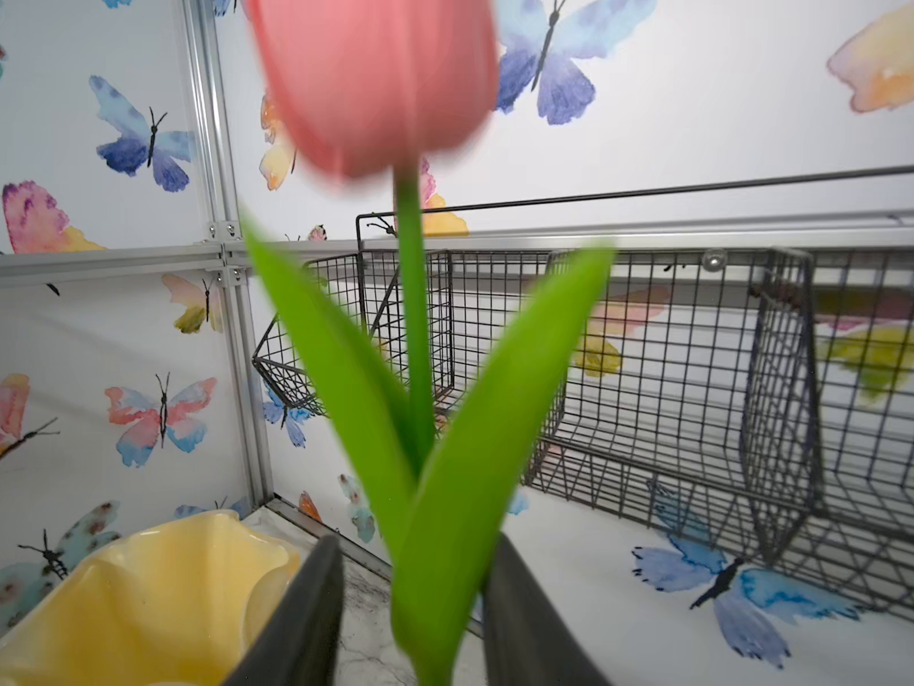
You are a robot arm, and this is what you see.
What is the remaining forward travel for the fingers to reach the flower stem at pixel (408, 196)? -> ~19 mm.
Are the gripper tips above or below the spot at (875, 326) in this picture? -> Below.
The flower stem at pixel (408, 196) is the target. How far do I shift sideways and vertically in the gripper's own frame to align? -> 1 mm right, 77 mm up.
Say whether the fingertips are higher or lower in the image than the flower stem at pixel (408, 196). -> Lower.
